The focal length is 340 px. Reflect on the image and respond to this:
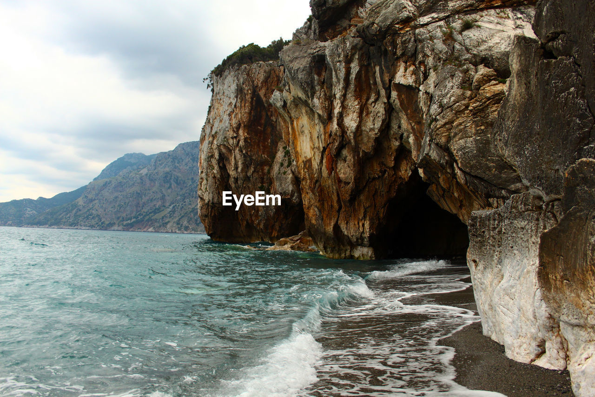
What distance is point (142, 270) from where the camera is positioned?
55.0 ft

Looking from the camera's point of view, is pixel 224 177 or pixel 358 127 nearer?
pixel 358 127

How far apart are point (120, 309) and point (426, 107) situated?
11.4m

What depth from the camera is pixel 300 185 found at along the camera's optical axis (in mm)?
29250

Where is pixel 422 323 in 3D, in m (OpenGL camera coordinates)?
(2.65, -2.65, -7.31)

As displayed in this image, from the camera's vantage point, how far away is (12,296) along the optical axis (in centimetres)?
1035

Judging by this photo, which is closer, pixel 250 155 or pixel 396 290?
pixel 396 290

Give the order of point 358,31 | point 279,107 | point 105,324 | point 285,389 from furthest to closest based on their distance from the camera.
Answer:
point 279,107, point 358,31, point 105,324, point 285,389

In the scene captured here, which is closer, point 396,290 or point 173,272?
point 396,290

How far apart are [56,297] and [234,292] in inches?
210

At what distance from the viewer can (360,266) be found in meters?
18.1

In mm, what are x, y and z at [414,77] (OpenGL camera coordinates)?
(4411, 4578, -12977)

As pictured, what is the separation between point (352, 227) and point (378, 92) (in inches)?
317

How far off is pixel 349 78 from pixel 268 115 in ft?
62.4

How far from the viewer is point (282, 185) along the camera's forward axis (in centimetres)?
3325

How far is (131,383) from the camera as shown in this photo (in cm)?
483

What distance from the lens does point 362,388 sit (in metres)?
4.41

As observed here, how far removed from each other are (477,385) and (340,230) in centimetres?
1824

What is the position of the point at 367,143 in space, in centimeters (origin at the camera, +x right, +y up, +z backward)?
(367, 290, -1805)

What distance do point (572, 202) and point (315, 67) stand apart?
62.0ft

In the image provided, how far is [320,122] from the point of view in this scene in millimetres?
21359

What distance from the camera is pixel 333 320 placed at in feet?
27.0

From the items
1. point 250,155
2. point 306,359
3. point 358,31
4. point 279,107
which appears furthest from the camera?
point 250,155
